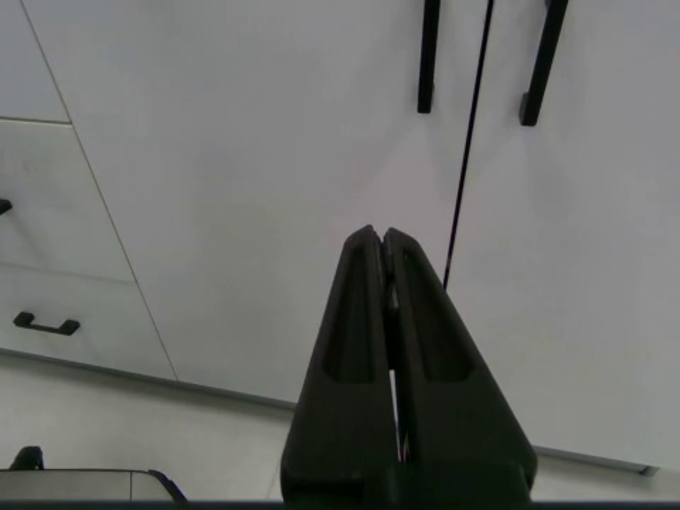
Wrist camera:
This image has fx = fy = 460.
Now find how far pixel x=252, y=37 is from pixel x=245, y=94. Use meters. Format: JSON
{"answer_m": 0.048}
Tell me the distance between the camera and pixel x=7, y=72. Use meters. Format: JSON
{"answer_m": 0.440}
Give the depth of pixel x=245, y=94 relative to the camera. Use meters. Format: JSON
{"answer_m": 0.400}
Give me the range from the camera to pixel x=252, y=37. Use meters. Format: JSON
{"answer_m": 0.369}
Estimate how far pixel x=204, y=34 lies from pixel x=7, y=72 in the physical scene. Use meters. Format: JSON
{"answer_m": 0.217}
which is deeper pixel x=679, y=68 or pixel x=119, y=261
Format: JSON
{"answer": "pixel x=119, y=261"}
In three-dimensional space, how far apart are pixel x=119, y=261 and pixel x=679, y=68? Use meters. Format: JSON
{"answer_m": 0.586}
Depth of pixel x=204, y=34 from the viewer? Use meters. Format: JSON
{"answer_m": 0.374}
